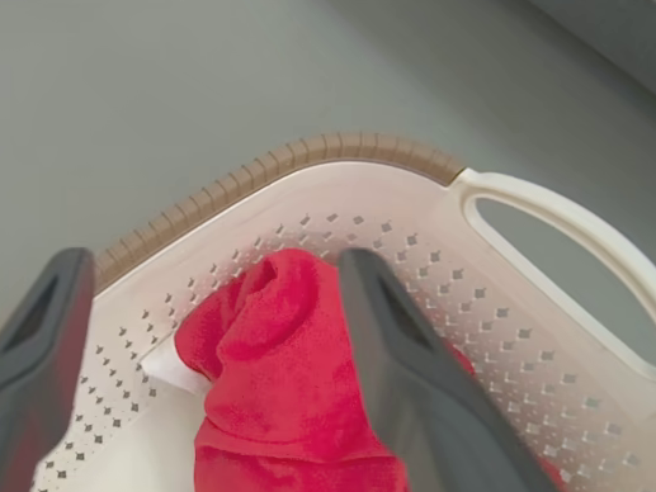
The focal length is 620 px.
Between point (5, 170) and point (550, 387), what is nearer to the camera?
point (550, 387)

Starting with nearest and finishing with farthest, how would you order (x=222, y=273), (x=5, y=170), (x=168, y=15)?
(x=222, y=273) → (x=5, y=170) → (x=168, y=15)

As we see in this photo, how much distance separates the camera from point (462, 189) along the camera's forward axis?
27.0 centimetres

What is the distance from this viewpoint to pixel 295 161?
0.859 ft

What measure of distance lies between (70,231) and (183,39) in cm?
19.3

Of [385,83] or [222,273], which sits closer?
[222,273]

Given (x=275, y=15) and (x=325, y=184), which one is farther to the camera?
(x=275, y=15)

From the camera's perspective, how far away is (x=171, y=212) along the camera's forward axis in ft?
0.781

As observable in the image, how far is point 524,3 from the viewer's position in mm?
563

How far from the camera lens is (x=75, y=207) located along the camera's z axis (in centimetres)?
41.4

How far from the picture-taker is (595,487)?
0.295m

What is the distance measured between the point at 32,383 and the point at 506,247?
235mm

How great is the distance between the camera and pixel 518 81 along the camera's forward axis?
1.721ft

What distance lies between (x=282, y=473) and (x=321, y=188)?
0.428 ft

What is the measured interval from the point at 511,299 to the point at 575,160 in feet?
0.822

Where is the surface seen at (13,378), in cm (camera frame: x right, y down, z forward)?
(-4.0, 1.7, 7.5)

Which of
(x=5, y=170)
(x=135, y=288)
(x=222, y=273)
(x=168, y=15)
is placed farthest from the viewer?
(x=168, y=15)

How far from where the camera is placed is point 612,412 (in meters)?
0.277

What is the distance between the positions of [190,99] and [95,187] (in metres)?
0.105

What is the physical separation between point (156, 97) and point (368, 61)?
17.6 cm

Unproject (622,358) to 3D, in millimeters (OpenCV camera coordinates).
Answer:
(115, 44, 262)

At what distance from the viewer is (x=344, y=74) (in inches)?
19.81

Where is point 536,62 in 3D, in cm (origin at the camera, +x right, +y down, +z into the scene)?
(17.1, -15.2, 53.5)
